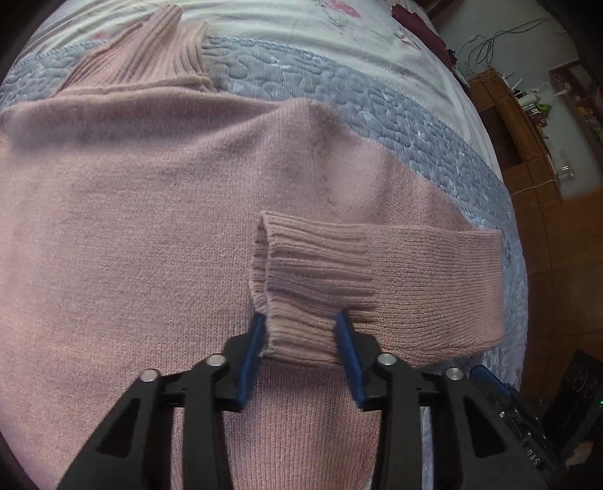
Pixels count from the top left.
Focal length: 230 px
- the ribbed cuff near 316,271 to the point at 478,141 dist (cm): 58.0
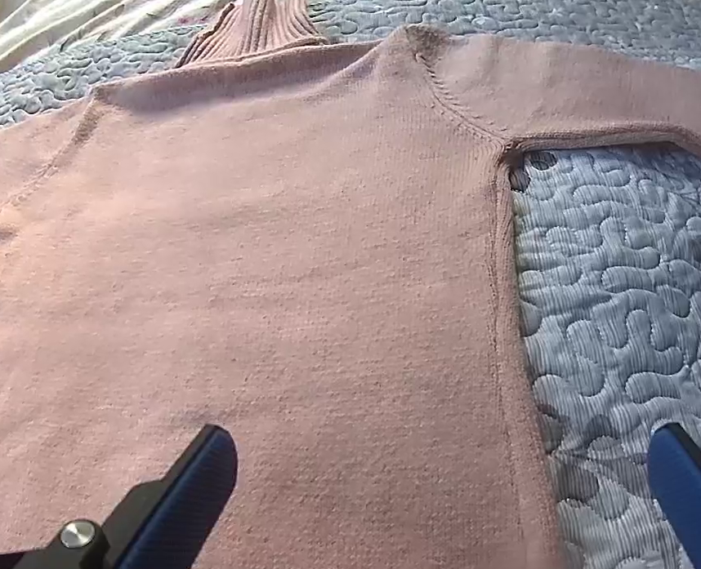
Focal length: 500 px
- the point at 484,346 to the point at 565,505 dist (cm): 9.4
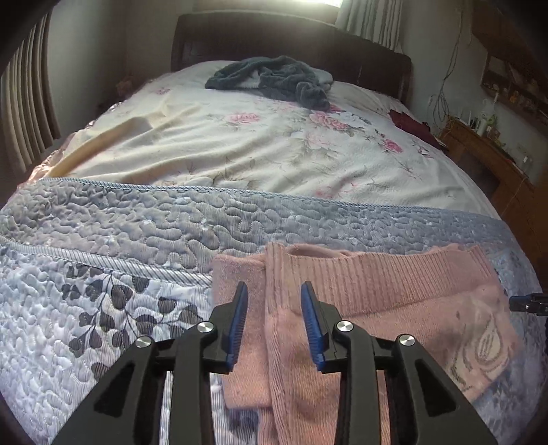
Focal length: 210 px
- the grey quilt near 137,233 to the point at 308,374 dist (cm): 25.3
